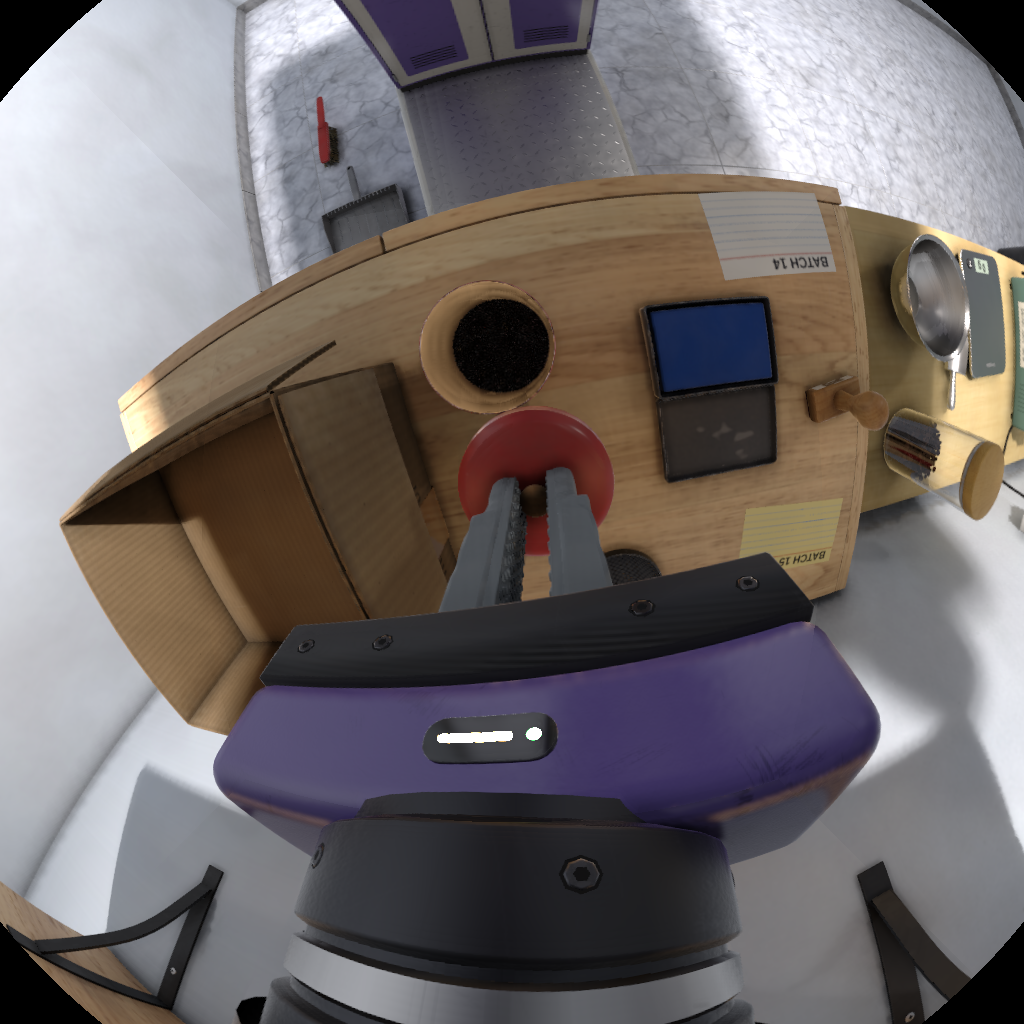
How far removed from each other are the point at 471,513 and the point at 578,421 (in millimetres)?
68

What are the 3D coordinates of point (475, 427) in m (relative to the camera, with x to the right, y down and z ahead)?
(-0.029, -0.068, 0.312)

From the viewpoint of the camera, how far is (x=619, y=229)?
0.778ft

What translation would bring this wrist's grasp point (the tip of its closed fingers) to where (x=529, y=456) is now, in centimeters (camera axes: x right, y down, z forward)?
(-0.3, -1.8, -0.7)

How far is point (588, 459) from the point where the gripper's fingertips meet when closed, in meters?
0.030

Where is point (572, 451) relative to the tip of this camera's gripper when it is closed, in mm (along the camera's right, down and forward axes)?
(16, -20, -8)

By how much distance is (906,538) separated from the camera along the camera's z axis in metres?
0.382

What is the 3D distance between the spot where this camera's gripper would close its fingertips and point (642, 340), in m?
0.176

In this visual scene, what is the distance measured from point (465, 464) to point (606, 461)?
6.7cm

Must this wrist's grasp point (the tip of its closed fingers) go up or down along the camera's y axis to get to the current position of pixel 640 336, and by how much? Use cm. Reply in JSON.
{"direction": "up", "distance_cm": 12.7}

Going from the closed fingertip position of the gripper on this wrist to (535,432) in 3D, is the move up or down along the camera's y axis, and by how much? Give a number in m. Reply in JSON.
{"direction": "up", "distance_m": 0.028}

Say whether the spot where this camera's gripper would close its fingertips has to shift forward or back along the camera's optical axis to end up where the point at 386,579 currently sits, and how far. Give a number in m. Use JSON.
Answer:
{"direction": "forward", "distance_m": 0.026}

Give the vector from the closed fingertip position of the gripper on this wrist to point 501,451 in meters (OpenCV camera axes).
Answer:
(-0.016, -0.020, -0.006)

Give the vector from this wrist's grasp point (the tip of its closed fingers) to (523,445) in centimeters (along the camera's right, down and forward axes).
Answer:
(-0.6, -2.3, -0.8)

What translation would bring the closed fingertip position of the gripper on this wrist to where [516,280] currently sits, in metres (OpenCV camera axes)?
(-0.008, -0.166, 0.076)

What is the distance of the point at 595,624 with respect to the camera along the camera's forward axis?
0.065 metres

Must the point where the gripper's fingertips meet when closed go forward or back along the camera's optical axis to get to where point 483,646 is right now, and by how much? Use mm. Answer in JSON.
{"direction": "back", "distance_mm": 118}

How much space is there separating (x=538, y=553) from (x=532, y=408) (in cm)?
7.3

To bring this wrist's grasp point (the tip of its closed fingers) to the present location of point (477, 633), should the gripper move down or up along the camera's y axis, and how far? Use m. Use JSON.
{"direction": "down", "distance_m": 0.030}

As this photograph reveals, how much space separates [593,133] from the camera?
61.2 cm
